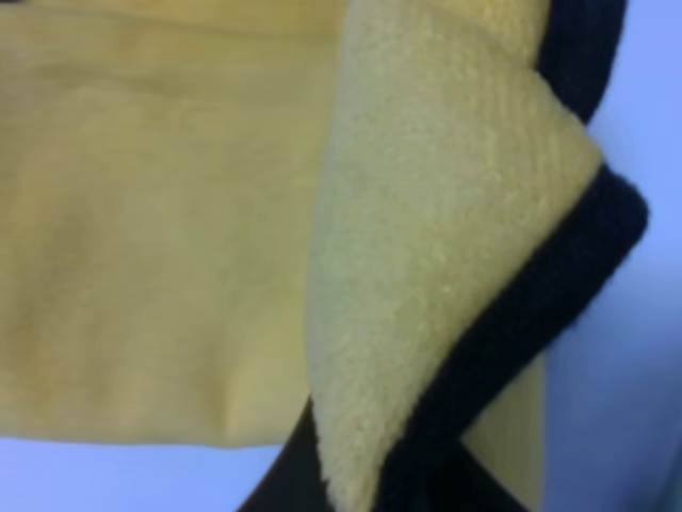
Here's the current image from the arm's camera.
- the spot at <619, 397> range from camera (metres): 0.228
- range to the spot at <148, 465> (metres): 0.216
- depth to the spot at <599, 478> (metres): 0.234
- depth reading for the spot at <620, 396> (metres): 0.228
